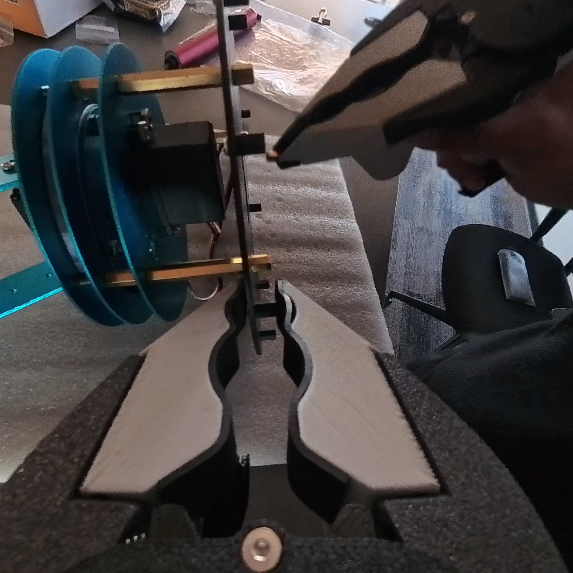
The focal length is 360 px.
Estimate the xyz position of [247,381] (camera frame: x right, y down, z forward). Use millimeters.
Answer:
(-24, 56, 200)

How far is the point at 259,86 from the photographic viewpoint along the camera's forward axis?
392 millimetres

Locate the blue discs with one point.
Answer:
(99, 187)

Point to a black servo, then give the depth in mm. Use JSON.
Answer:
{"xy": [180, 168], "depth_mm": 151}

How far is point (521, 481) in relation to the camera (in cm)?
19.0

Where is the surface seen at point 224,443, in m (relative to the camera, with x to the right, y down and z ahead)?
(-0.013, 0.032, 0.068)

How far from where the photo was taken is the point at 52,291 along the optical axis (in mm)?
168

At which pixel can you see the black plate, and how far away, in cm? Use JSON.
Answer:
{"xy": [232, 150], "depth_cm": 10.0}

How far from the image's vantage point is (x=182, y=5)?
1.459 ft

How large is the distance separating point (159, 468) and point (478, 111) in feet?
0.654

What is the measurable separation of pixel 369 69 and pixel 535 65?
7.9cm

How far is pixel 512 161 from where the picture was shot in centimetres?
23.9

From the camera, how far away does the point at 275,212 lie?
28.4cm

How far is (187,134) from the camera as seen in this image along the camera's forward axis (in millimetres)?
151

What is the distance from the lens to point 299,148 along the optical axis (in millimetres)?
221

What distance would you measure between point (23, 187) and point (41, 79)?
1.77 inches

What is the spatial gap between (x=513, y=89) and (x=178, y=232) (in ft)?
0.558
